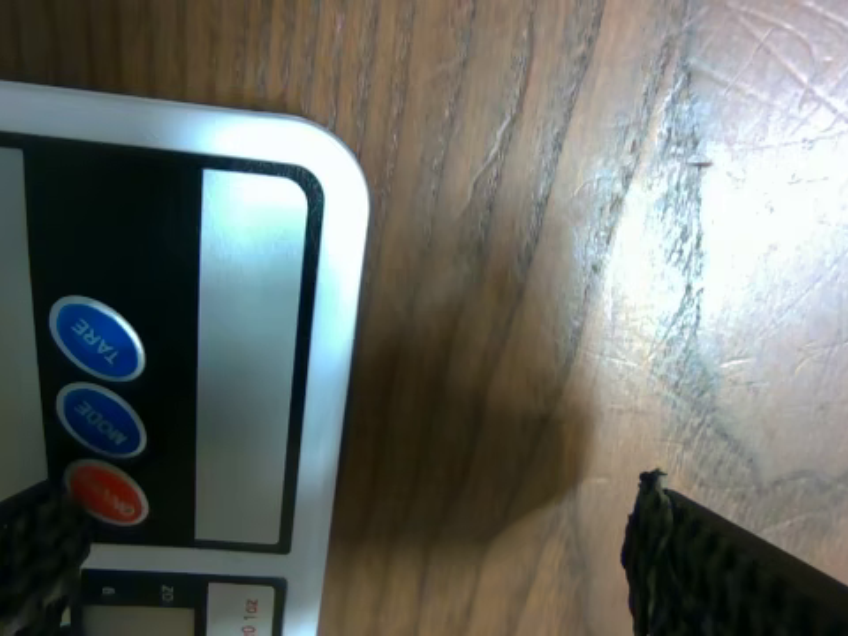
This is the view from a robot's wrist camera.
[INFO] gripper line to the white scale at x=80, y=253, vertical (wrist cam): 1.8 inches up
